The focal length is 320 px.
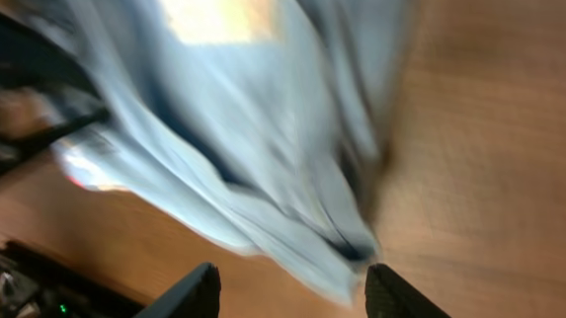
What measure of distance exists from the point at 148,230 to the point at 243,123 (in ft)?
0.546

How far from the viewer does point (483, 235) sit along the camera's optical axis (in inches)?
6.07

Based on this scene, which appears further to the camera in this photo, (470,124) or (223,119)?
(223,119)

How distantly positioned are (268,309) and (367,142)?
172mm

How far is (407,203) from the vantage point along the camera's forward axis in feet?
0.537

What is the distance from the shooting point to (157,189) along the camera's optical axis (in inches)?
7.61

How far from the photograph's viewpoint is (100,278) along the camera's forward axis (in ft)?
1.185

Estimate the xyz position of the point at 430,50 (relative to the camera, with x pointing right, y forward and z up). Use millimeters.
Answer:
(60, 129, 44)

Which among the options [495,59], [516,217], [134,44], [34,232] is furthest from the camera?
[34,232]

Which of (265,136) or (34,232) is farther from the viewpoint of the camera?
(34,232)

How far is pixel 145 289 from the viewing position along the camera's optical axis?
329 mm

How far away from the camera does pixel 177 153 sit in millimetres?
179

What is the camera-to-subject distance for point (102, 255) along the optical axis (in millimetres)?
334

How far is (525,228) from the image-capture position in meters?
0.144

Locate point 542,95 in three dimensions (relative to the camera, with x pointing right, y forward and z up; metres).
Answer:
(0.100, 0.119, 0.025)

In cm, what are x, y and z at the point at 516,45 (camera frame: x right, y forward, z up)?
(8.7, 11.6, 4.2)

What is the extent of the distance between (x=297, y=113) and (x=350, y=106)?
0.080 feet

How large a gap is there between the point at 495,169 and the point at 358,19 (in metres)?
0.089

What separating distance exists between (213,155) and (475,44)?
13.1cm

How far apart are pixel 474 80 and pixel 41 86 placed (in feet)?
0.671

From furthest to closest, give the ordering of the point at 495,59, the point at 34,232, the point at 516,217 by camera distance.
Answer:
the point at 34,232 → the point at 516,217 → the point at 495,59

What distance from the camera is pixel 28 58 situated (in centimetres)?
11.8

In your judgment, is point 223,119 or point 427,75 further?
point 223,119
